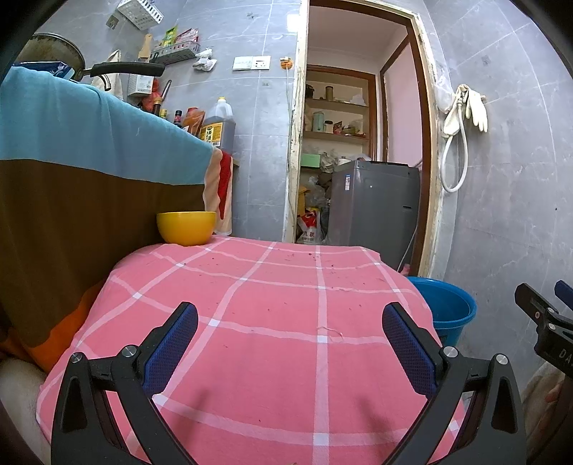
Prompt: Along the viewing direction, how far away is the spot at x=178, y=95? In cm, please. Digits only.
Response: 79.2

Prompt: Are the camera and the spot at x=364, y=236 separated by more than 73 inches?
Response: No.

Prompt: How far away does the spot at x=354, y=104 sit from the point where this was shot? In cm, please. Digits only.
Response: 189.1

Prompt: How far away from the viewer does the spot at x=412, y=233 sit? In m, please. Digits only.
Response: 1.293

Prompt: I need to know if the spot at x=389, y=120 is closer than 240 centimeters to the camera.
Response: Yes.

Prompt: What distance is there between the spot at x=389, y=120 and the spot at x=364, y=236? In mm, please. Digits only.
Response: 1290

